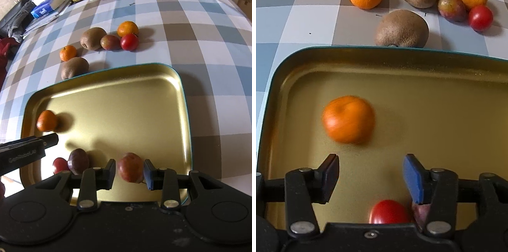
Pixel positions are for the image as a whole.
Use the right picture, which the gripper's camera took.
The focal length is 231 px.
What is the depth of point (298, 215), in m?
0.07
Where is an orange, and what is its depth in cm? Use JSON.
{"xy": [348, 119], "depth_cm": 18.5}
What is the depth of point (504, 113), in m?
0.23
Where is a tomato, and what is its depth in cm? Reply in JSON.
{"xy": [480, 18], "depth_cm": 25.5}
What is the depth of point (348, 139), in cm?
18.6
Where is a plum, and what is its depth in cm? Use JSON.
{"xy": [452, 7], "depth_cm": 25.4}
